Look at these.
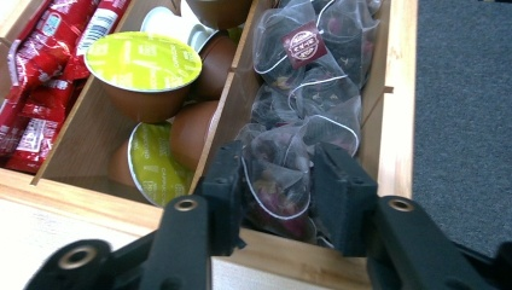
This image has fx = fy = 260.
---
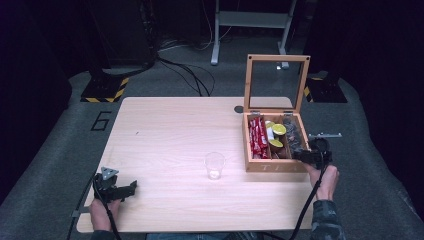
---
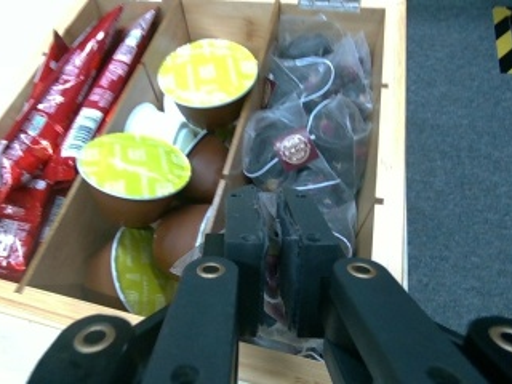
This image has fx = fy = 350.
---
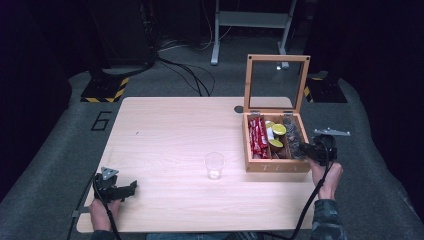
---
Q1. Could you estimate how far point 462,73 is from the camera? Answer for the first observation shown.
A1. Its depth is about 43.4 inches.

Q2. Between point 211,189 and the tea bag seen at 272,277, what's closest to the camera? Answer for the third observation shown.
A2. That would be the tea bag seen at 272,277.

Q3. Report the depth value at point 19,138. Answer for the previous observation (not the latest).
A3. It's about 6.9 inches away.

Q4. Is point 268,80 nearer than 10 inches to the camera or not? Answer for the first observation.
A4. Yep.

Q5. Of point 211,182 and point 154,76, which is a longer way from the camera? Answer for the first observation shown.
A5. Point 154,76 is the more distant one.

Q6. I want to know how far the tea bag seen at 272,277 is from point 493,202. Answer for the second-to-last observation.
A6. Straight line: 51.1 inches.

